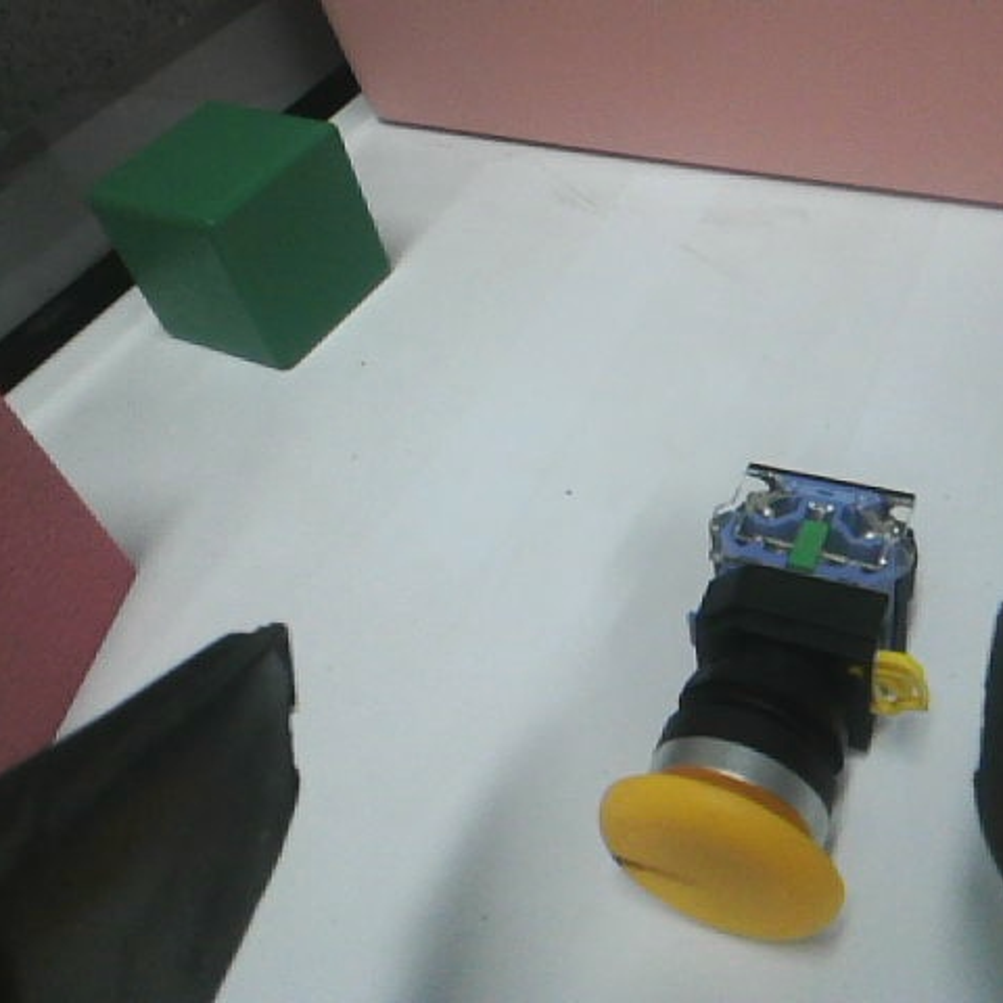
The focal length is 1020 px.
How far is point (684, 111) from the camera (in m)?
0.310
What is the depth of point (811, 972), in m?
0.165
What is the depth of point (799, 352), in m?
0.264
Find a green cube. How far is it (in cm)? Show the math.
Location: (237, 220)
Edges: (182, 121), (321, 340)
Apparent size = √((321 - 182)² + (340 - 121)²) = 259 px
Actual size ≈ 7.0 cm
Depth = focal length · actual size / apparent size = 1020 · 7.0 / 259 = 27.6 cm
